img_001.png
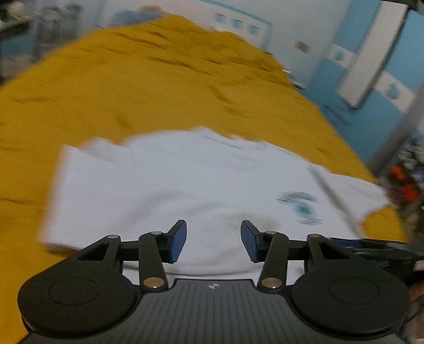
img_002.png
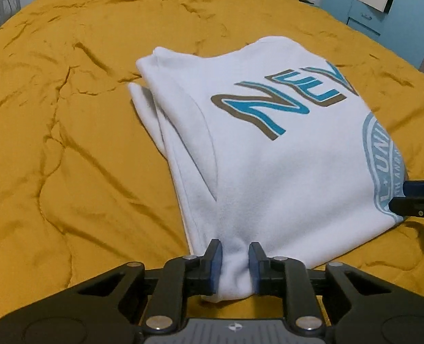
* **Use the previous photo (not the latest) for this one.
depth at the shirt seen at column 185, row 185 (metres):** 0.334
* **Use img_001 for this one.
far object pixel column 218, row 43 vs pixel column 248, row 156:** pixel column 218, row 43
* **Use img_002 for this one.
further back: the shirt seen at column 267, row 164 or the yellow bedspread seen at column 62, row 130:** yellow bedspread
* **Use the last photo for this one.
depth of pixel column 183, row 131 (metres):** 0.194
